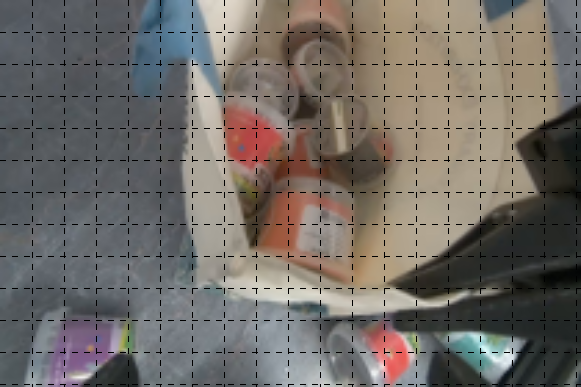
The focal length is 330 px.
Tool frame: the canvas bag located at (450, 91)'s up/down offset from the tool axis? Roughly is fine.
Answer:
34 millimetres up
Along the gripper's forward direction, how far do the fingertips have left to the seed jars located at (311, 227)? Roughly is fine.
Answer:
119 millimetres
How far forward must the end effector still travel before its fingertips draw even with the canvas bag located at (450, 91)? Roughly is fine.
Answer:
189 millimetres
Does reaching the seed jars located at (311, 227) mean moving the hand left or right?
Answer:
right
